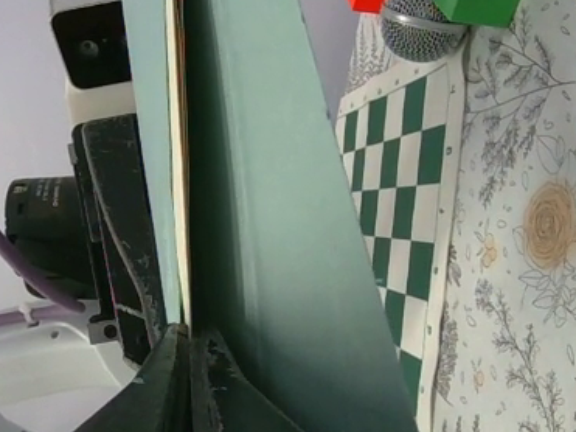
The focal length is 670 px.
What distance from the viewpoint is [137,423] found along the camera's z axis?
0.08 meters

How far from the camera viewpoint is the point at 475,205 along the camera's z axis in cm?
38.9

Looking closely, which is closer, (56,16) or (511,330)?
(56,16)

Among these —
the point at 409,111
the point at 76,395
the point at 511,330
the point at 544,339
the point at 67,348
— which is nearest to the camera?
the point at 544,339

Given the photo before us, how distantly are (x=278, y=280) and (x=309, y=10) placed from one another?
64.2 cm

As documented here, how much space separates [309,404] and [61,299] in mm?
282

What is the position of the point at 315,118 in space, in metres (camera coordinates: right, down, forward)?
(0.004, -0.017, 0.118)

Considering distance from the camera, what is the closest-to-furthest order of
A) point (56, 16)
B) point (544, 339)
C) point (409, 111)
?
1. point (56, 16)
2. point (544, 339)
3. point (409, 111)

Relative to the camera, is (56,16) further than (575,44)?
No

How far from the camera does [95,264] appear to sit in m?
0.29

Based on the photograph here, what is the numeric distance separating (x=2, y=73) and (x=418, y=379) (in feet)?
1.76

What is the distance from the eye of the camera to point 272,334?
126 mm

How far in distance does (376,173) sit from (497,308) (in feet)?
0.71

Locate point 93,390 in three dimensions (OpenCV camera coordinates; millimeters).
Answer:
(-265, 239, 881)

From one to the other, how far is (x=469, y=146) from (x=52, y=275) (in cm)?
24.8

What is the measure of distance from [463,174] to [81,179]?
228 millimetres

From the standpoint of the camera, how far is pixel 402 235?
1.597ft

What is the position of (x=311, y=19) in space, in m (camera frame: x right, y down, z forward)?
(0.022, -0.206, 0.729)

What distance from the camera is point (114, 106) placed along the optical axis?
0.947 feet

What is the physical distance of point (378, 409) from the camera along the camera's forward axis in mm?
109

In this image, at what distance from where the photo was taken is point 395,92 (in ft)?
1.74

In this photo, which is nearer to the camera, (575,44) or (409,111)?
(575,44)

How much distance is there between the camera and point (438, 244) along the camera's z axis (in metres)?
0.43
